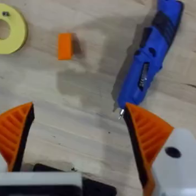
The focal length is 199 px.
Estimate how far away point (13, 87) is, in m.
0.410
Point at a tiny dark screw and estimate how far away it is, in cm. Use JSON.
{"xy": [5, 14], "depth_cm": 34.3}
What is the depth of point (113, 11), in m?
0.360
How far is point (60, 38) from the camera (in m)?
0.322
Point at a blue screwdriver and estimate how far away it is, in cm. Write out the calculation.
Pixel: (148, 54)
Edges: (137, 49), (162, 59)
Size in the image = √((162 - 137)² + (59 - 49)²) = 27 px
Physical size ≈ 4.7 cm
Depth = focal length × physical size / size in the image = 199 × 4.7 / 27 = 34.6 cm
